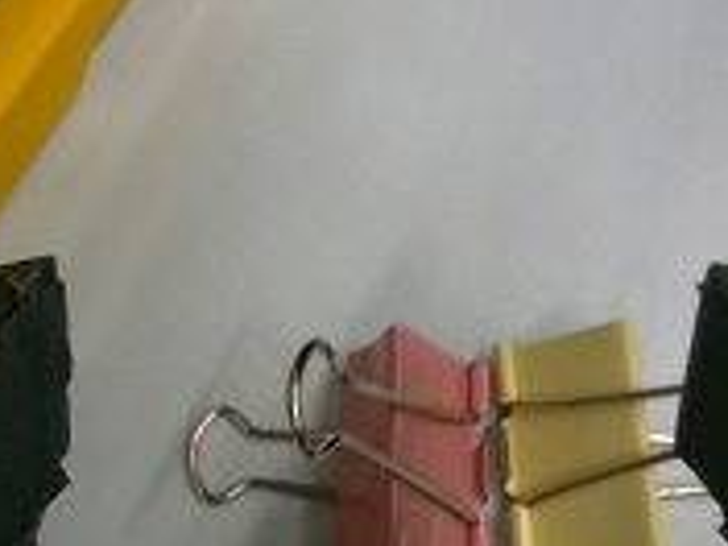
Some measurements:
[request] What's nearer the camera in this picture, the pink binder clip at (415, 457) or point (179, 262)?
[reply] The pink binder clip at (415, 457).
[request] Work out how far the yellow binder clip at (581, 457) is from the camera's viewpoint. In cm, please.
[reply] 16.0 centimeters.
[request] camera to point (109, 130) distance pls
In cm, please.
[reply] 18.8 centimeters.
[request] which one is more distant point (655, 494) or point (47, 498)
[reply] Point (655, 494).
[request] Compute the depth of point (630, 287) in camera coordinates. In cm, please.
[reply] 19.2 centimeters.
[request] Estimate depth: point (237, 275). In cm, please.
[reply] 17.9 centimeters.
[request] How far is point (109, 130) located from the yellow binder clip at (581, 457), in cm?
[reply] 11.5 centimeters.
